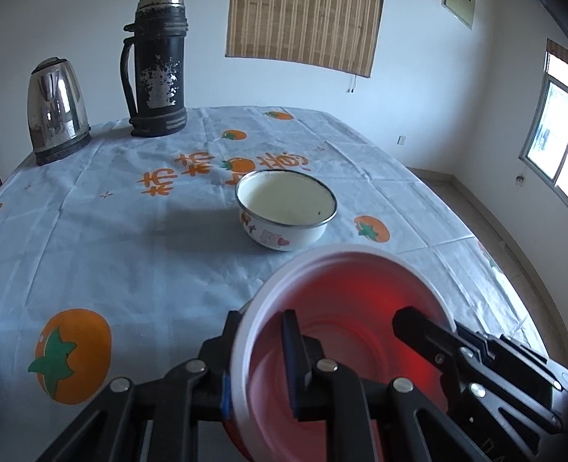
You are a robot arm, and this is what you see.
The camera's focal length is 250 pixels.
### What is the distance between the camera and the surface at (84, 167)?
34.7 cm from the camera.

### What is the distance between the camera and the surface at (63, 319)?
15.1 cm from the camera.

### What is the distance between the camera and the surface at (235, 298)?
20.9 cm from the camera.

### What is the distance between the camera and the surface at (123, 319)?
17.0 cm from the camera.

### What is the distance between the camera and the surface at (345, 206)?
35.0 cm from the camera.

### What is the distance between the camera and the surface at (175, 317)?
18.3 cm from the camera.

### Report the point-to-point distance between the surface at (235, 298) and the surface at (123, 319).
Looks like 10.2 cm.

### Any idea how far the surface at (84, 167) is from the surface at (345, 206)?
About 46.6 cm, straight-line.

